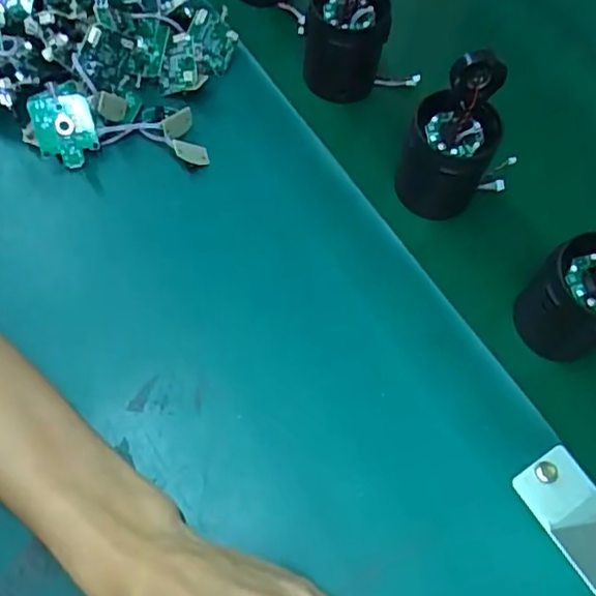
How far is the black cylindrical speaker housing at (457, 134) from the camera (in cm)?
37.1
